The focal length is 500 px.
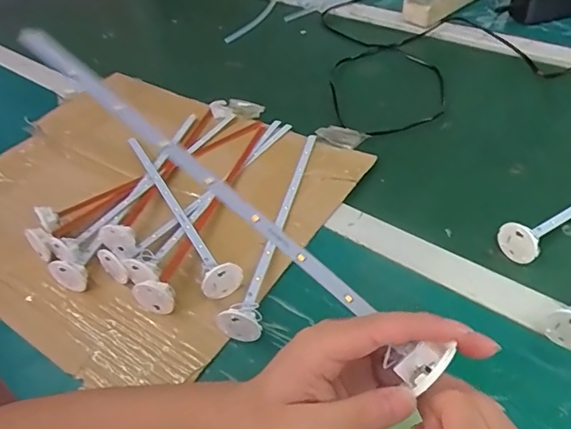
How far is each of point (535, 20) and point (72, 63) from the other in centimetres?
76.4

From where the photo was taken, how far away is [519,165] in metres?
0.559

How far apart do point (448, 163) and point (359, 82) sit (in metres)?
0.196

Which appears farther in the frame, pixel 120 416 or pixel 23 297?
pixel 23 297

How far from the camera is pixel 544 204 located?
0.519 meters

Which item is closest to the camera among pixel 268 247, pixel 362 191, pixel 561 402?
pixel 561 402

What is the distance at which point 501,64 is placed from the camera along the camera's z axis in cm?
71.3

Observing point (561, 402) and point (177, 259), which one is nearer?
point (561, 402)

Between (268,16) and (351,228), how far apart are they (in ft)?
1.965

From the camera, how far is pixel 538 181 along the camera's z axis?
54.1 cm

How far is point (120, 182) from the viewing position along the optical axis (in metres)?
0.608

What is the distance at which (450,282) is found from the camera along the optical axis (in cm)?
45.4

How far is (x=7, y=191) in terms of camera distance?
0.624m

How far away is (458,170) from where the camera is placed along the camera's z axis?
1.861 ft

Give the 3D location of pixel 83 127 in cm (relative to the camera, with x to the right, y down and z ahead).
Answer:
(-29.6, -12.7, 72.5)

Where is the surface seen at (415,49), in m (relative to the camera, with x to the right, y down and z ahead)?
(0.209, -0.266, 0.797)

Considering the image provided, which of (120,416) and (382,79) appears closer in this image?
(120,416)

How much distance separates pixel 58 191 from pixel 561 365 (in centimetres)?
56.3

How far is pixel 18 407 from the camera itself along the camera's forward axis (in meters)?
0.355

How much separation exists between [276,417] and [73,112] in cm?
64.9

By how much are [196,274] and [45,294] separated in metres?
0.162

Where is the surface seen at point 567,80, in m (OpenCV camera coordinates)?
(0.379, -0.180, 0.665)

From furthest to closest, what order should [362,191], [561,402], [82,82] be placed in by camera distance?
[362,191], [561,402], [82,82]
